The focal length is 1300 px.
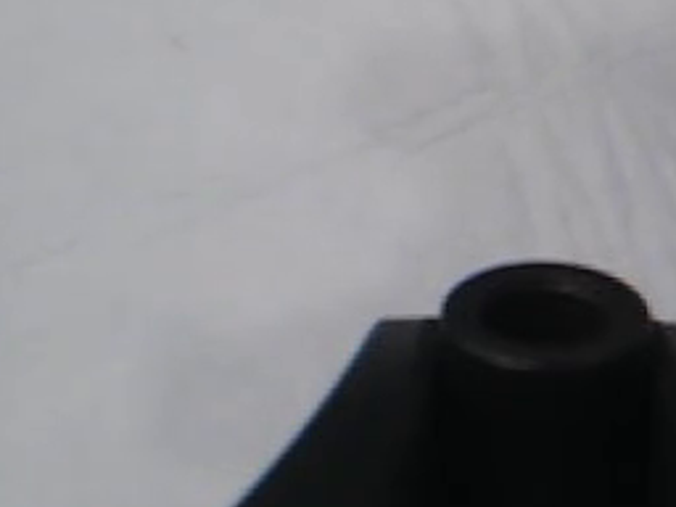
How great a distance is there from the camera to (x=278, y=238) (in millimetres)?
305

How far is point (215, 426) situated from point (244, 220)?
46 mm

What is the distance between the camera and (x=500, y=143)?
0.998ft

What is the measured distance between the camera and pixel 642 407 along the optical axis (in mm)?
105

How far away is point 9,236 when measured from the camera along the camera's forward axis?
0.317 metres

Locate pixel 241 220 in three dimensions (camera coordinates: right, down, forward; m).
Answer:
(-0.022, -0.008, 0.308)

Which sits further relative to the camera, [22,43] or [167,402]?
[22,43]

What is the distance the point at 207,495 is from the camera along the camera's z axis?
288mm

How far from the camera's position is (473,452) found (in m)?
0.107

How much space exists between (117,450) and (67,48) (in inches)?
3.97

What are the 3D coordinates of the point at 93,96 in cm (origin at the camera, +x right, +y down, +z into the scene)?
(-5.9, -3.8, 32.6)

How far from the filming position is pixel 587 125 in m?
0.302

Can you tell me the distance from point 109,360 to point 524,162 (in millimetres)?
101

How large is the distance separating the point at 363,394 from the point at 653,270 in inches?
7.78

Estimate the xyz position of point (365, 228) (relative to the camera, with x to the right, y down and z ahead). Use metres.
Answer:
(0.006, -0.006, 0.303)

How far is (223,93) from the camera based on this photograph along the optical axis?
0.321 meters

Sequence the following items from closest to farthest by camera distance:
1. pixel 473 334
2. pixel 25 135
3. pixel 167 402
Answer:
pixel 473 334 → pixel 167 402 → pixel 25 135

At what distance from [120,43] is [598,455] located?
24.7cm

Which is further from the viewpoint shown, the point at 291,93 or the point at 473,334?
the point at 291,93

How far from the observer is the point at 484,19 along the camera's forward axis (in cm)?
31.7

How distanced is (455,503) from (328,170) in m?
0.202

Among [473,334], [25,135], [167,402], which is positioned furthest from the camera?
[25,135]
